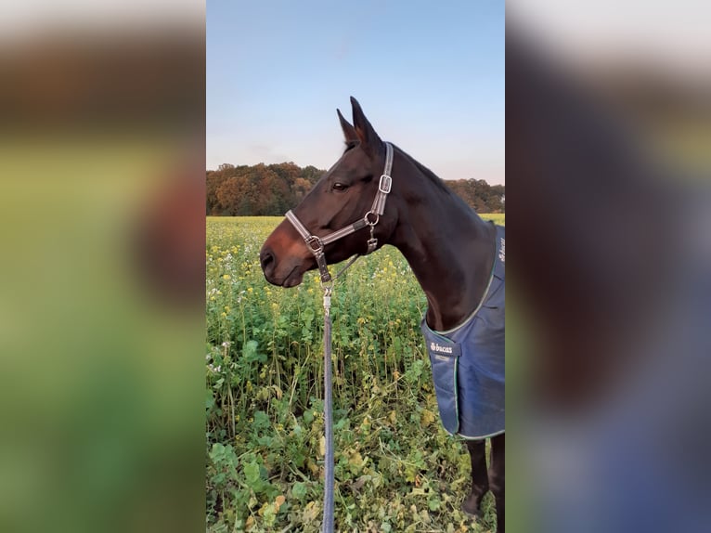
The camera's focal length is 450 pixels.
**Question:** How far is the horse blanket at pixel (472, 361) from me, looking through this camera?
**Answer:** 165.5 centimeters

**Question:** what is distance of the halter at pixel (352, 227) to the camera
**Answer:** 166.6 centimeters

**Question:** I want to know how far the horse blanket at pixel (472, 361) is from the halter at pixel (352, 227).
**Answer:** 66.7 centimeters

